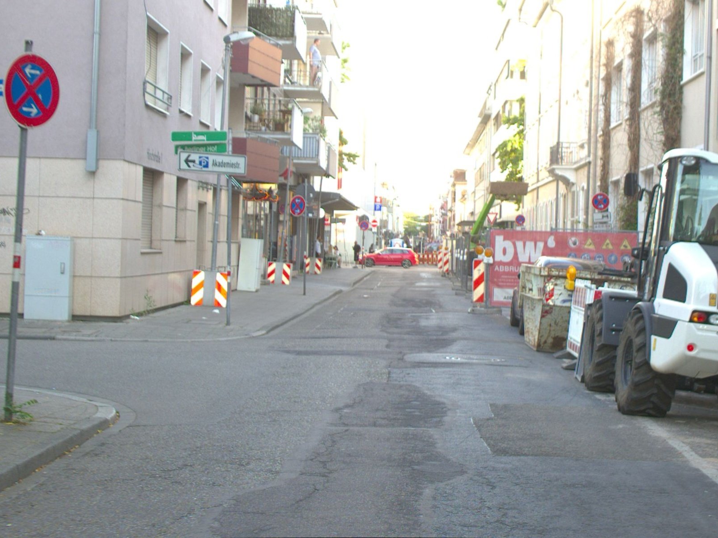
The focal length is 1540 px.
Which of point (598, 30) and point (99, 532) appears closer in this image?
point (99, 532)

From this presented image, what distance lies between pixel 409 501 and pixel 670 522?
165 cm

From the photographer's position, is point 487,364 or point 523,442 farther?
point 487,364

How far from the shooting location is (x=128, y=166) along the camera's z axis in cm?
2638

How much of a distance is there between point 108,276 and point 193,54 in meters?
7.24

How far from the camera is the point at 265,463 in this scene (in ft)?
38.1

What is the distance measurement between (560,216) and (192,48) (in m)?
45.9

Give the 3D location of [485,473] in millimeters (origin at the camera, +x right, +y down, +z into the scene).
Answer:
(937, 1505, 11384)

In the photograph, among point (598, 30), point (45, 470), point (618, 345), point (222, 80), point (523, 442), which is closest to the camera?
point (45, 470)

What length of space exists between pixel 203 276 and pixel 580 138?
123 ft

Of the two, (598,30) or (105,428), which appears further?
(598,30)

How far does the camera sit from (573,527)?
365 inches

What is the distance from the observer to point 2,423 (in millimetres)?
13239

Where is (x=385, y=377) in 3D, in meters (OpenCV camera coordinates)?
(0.33, 1.34, 19.09)

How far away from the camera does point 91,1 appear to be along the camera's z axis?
2635 cm

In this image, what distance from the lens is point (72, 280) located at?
2605 cm

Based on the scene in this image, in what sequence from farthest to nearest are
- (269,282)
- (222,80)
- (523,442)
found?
(269,282) → (222,80) → (523,442)

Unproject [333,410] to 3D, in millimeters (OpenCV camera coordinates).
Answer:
(-260, 1406, 15389)

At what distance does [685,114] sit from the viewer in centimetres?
3855

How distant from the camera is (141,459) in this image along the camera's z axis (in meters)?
11.9

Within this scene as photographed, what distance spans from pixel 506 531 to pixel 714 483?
2.85m

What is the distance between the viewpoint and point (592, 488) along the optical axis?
10.7m

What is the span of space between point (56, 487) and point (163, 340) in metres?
14.9
